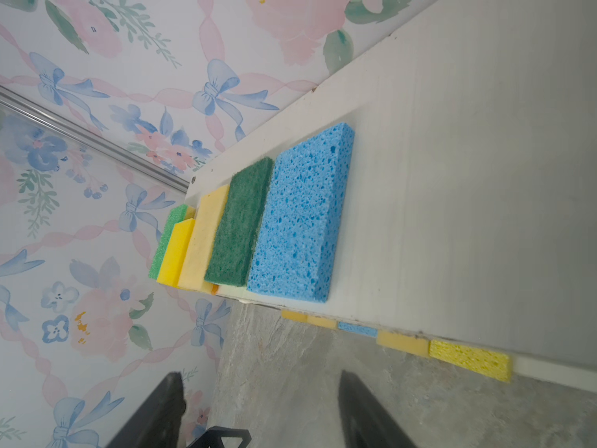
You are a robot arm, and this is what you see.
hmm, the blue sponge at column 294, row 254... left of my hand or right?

right

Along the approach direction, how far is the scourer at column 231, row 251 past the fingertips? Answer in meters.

0.155m

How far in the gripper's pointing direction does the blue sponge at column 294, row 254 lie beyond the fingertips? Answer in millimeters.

101mm

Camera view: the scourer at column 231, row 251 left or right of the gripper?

left

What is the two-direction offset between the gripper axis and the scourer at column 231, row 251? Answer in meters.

0.024m to the left; 0.037m down

